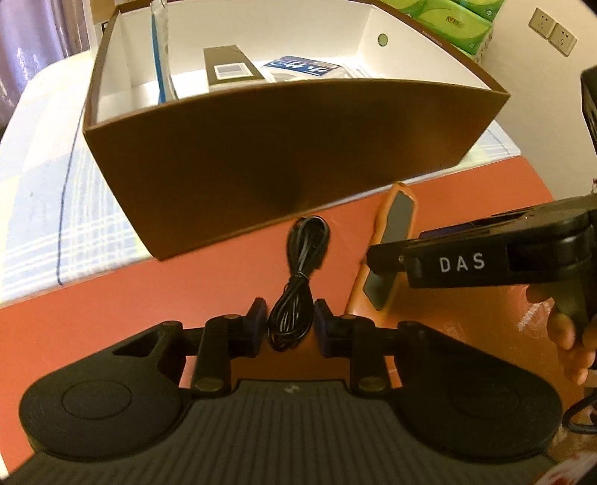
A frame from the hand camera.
Prompt: Determine whether the spot at (x=150, y=136) or the spot at (x=131, y=62) is closer to the camera.
Response: spot at (x=150, y=136)

Prompt: Where in the image can you see a brown box?
Response: (x=291, y=157)

